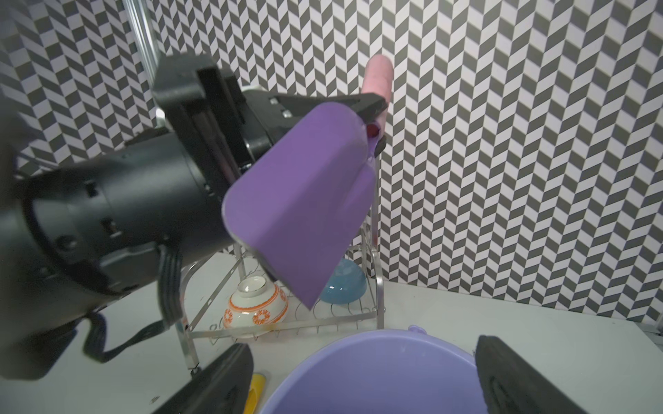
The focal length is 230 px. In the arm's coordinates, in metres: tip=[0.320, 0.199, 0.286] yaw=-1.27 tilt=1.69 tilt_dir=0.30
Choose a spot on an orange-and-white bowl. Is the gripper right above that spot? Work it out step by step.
Orange-and-white bowl: at (256, 307)
Where the gripper would land: below the image
Offset right in the image ≈ -0.167 m
Offset up in the image ≈ 0.242 m
Image right, in the arm's axes = (cos(yaw), sin(yaw)) = (cos(-1.27), sin(-1.27)) = (0.296, -0.955)
Image up, in the arm's axes = (-sin(yaw), cos(yaw)) = (0.955, 0.296)
Move = offset right × image right + offset up × image up = -0.167 × (0.296, -0.955) + 0.242 × (0.955, 0.296) = (0.182, 0.231) m
Goal = tip + move = (0.320, 0.199) + (0.182, 0.231) = (0.502, 0.430) m
Distance to move = √(0.182² + 0.231²) = 0.294 m
Lined up (within 0.02 m)? 0.294 ≥ 0.02, so no
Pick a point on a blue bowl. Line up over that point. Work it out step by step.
Blue bowl: at (344, 283)
Where the gripper would land: below the image
Offset right in the image ≈ -0.021 m
Offset up in the image ≈ 0.316 m
Image right, in the arm's axes = (cos(yaw), sin(yaw)) = (cos(-1.27), sin(-1.27)) = (0.296, -0.955)
Image up, in the arm's axes = (-sin(yaw), cos(yaw)) = (0.955, 0.296)
Move = offset right × image right + offset up × image up = -0.021 × (0.296, -0.955) + 0.316 × (0.955, 0.296) = (0.296, 0.114) m
Goal = tip + move = (0.320, 0.199) + (0.296, 0.114) = (0.616, 0.313) m
Distance to move = √(0.296² + 0.114²) = 0.317 m
Already lined up (within 0.02 m)? 0.317 ≥ 0.02, so no
